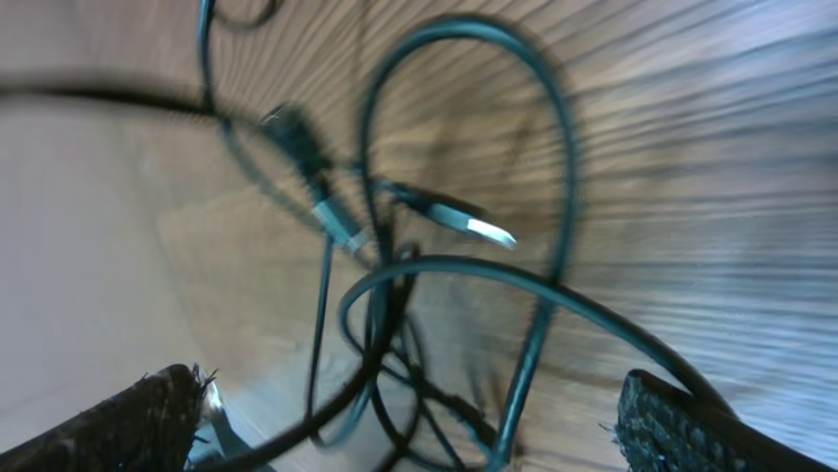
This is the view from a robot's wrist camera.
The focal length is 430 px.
(1) Distance the end effector must still advance to draw level with the metal-tipped plug at [447, 210]? Give it in mm.
Solution: 133 millimetres.
(2) Is the gripper more to the left than the metal-tipped plug at [447, 210] is?
Solution: Yes.
